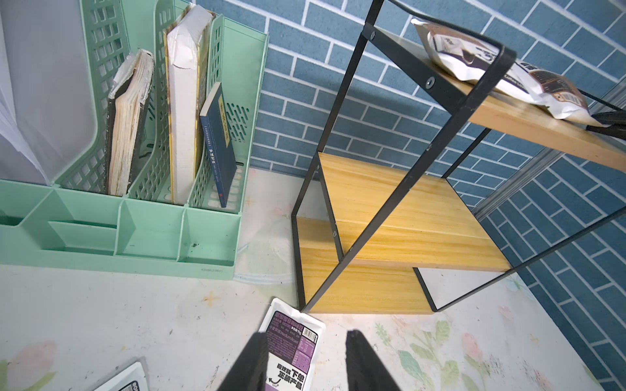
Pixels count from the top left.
### The green organizer at 70,227 left of the gripper? (Y/N)
Y

### If the hand keeps moving straight where it points, how far until the fingertips are level with the green organizer at 70,227?
About 19.0cm, forward only.

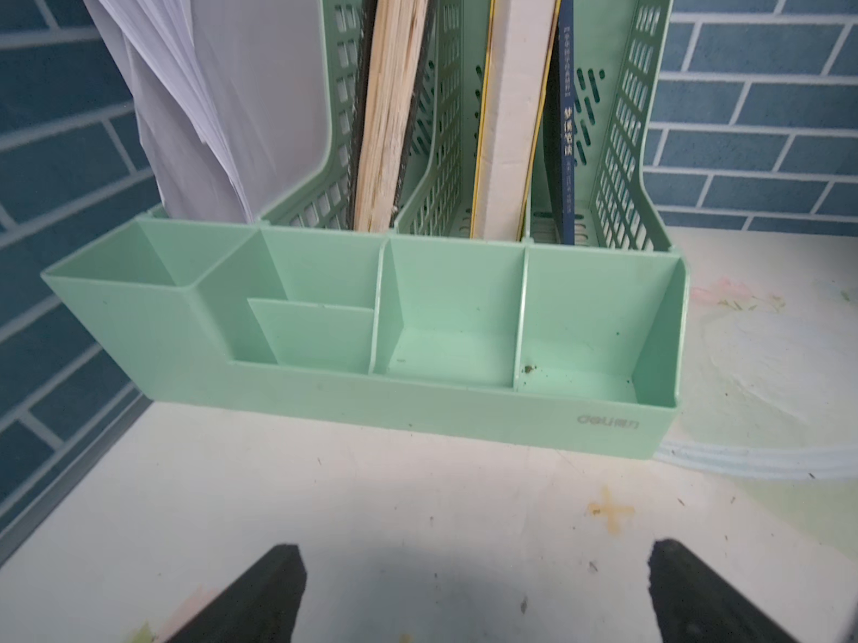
### The green organizer at 571,356 left of the gripper? (Y/N)
N

### If the hand keeps moving straight where it points, how far until the fingertips are level with the green organizer at 571,356?
About 15.0cm, forward only.

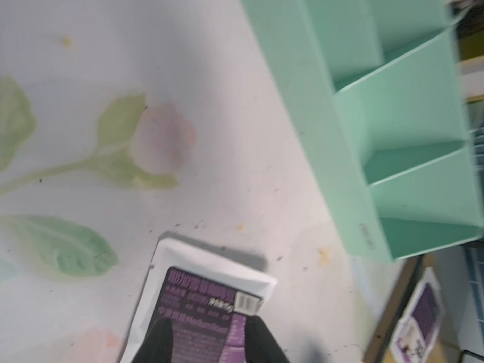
### The green organizer at 353,26 left of the gripper? (Y/N)
N

### If the hand keeps moving straight where it points, how far until the fingertips are level with the green organizer at 353,26?
About 12.6cm, forward only.

